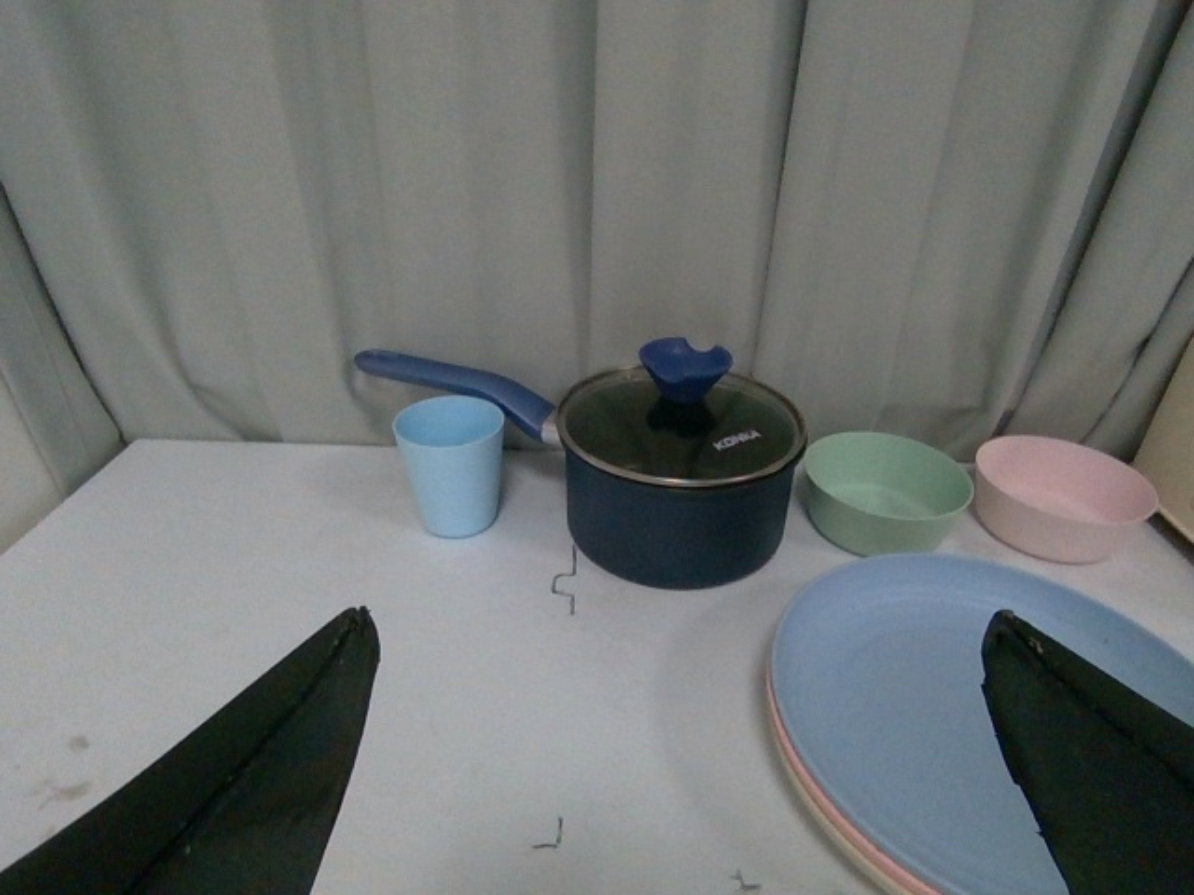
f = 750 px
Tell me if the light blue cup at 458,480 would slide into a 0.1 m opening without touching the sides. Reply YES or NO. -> YES
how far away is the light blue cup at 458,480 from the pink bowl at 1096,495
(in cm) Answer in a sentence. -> The Euclidean distance from the pink bowl at 1096,495 to the light blue cup at 458,480 measures 48.9 cm.
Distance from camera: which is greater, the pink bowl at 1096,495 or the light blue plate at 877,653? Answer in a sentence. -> As for the pink bowl at 1096,495 and the light blue plate at 877,653, the farther away is the pink bowl.
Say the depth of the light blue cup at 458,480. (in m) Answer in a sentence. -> The distance between the lens and the light blue cup at 458,480 is 0.510 m.
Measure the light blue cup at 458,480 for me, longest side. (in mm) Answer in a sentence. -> The actual length of the light blue cup at 458,480 is close to 103 mm.
